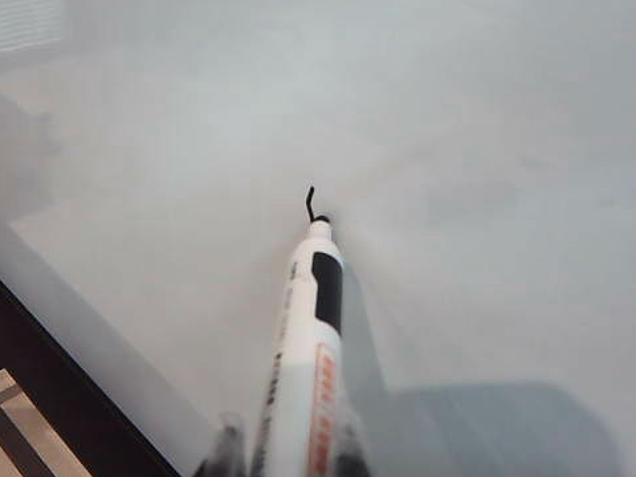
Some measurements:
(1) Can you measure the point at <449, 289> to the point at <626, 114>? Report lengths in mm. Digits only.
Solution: 66
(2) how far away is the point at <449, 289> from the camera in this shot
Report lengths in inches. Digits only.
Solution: 6.4
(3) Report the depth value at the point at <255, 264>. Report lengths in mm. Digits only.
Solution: 228
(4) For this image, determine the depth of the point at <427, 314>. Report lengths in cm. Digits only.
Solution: 17.2
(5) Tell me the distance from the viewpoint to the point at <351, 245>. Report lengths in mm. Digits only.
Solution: 185
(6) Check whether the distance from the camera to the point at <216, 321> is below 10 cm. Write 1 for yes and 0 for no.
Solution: 0
